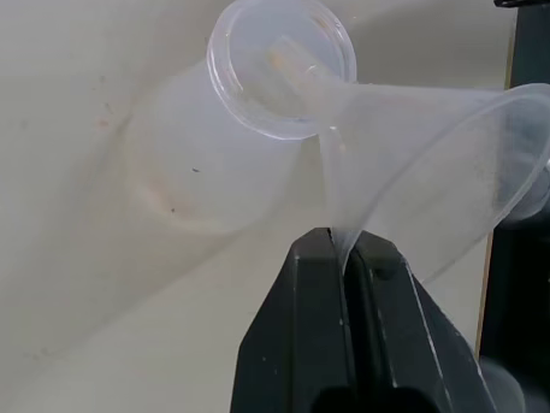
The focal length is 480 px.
(1) i need the depth for pixel <124, 96>
Solution: Roughly 25 centimetres.
(2) i need the depth for pixel <386, 324>
Solution: Roughly 6 centimetres.
(3) i need the depth for pixel <372, 330>
Solution: Roughly 6 centimetres.
